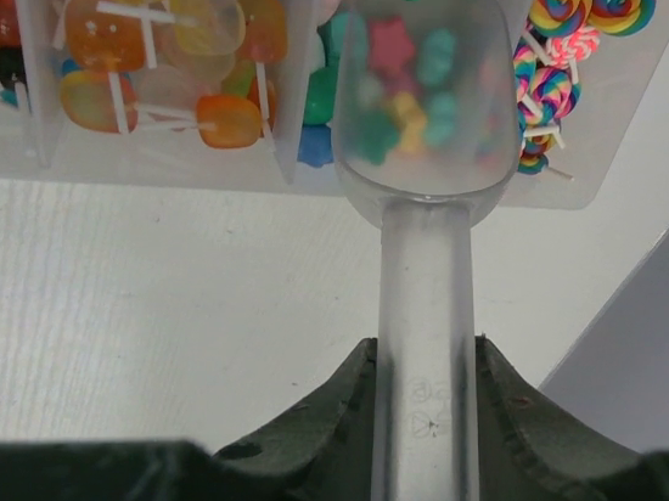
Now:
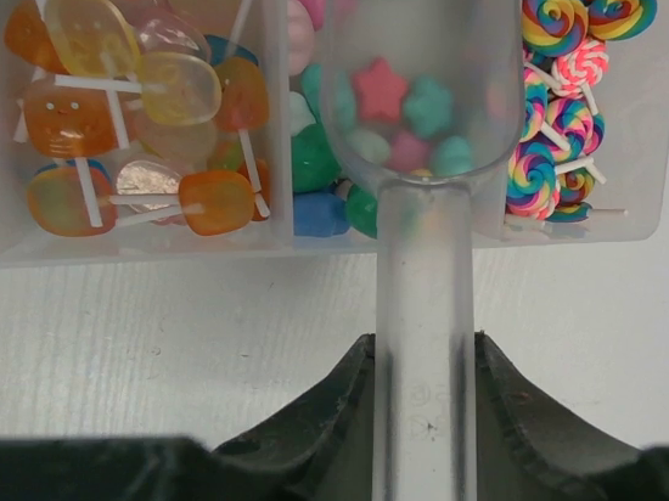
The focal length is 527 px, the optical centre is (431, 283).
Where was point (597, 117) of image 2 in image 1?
[576, 86]
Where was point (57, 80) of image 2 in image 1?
[99, 6]
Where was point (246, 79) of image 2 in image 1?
[270, 16]
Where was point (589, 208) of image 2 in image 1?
[545, 164]
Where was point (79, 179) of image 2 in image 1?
[110, 87]
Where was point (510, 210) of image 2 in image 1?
[477, 159]
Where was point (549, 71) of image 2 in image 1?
[543, 44]
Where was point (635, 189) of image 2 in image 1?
[586, 162]
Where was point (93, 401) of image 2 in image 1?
[99, 250]
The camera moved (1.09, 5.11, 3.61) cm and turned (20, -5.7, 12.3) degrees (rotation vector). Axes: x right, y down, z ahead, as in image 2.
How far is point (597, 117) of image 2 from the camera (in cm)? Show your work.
In image 1: (576, 86)
Lens distortion: small
Corrected for the turn = (576, 86) rotated by (-20, 5.7, -12.3) degrees = (597, 245)
Disparity in y = 245 − 117 = 128 px
Pixels from centre = 245 − 283 = -38 px
Depth = (focal length × move down − pixels from centre × move ahead) / disparity = (527 × 5.11 − (-38) × 3.61) / 128 = (2692.97 − (-137.18)) / 128 = 2830.15 / 128 = 22.1 cm
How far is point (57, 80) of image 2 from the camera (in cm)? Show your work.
In image 1: (99, 6)
Lens distortion: small
Corrected for the turn = (99, 6) rotated by (-20, 5.7, -12.3) degrees = (167, 278)
Disparity in y = 278 − 80 = 198 px
Pixels from centre = 278 − 283 = -5 px
Depth = (focal length × move down − pixels from centre × move ahead) / disparity = (527 × 5.11 − (-5) × 3.61) / 198 = (2692.97 − (-18.05)) / 198 = 2711.02 / 198 = 13.7 cm
